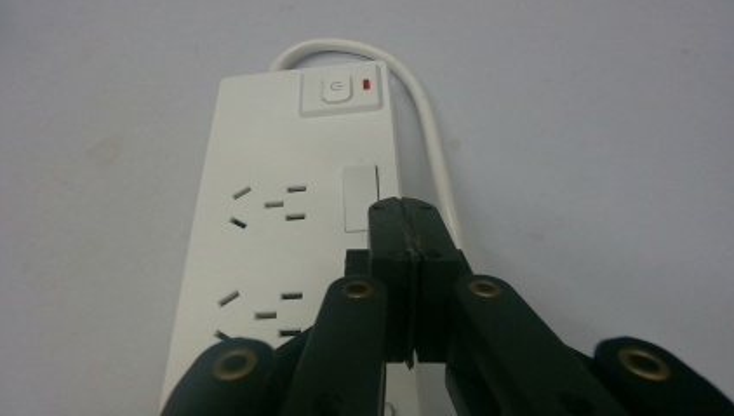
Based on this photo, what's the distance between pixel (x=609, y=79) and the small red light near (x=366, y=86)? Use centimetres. 13.0
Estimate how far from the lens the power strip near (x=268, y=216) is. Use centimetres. 15.1
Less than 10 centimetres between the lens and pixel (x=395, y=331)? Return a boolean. True
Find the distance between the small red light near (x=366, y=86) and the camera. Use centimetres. 17.5
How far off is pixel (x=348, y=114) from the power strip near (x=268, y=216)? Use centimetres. 5.9
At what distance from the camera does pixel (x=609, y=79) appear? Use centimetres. 19.6
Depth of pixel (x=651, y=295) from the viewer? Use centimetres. 14.6
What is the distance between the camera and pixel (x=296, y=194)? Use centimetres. 15.5
